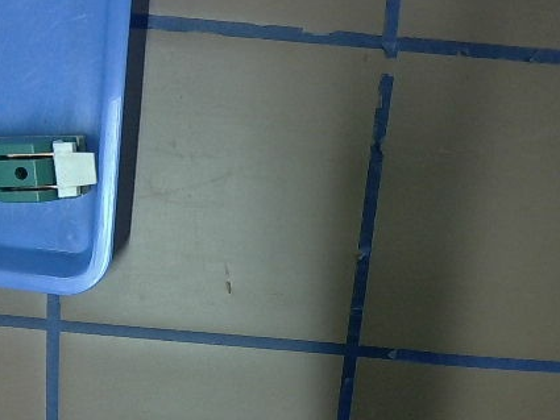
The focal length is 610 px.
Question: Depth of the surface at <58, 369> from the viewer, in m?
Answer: around 0.494 meters

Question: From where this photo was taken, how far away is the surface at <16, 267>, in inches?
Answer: around 17.9 inches

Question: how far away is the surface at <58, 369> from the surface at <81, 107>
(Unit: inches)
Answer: around 8.4 inches

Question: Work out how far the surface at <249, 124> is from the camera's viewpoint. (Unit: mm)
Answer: around 454 millimeters

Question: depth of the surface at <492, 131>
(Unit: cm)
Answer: around 45.4 centimeters

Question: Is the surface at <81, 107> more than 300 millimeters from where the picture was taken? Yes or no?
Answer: yes

